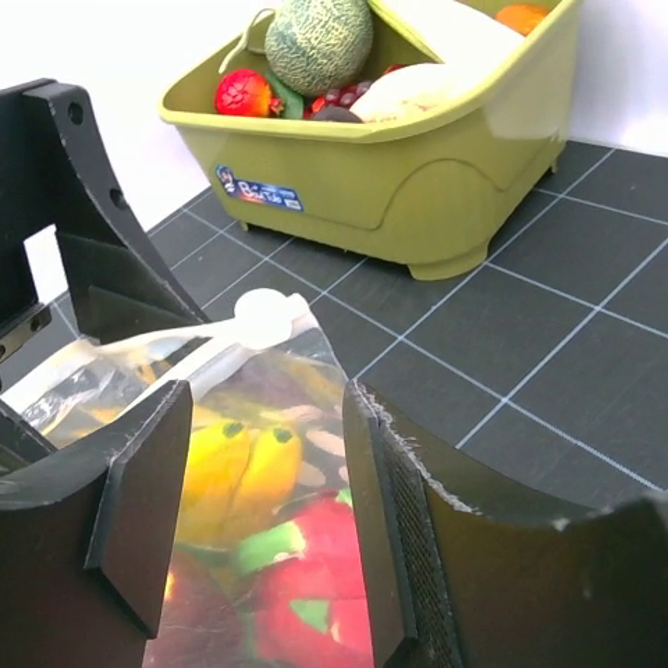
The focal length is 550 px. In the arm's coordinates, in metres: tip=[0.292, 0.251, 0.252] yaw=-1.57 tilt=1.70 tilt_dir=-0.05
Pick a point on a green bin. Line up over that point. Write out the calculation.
Green bin: pixel (454, 167)
Going straight down, the gripper lands at: (413, 665)
Error right in the picture ≈ 0.106 m
Error up in the picture ≈ 0.280 m
Picture right, in the arm's axes = (cos(yaw), sin(yaw)) = (cos(-1.57), sin(-1.57)) = (0.001, -1.000)
Picture up, in the arm's axes = (-sin(yaw), cos(yaw)) = (1.000, 0.001)
Move = error right × picture right + error up × picture up = 0.106 × (0.001, -1.000) + 0.280 × (1.000, 0.001) = (0.280, -0.106) m
Goal = tip + move = (0.292, 0.251) + (0.280, -0.106) = (0.572, 0.145) m
Length of the move = √(0.280² + (-0.106)²) = 0.299 m
Lined up before moving (within 0.02 m)? 0.299 ≥ 0.02, so no
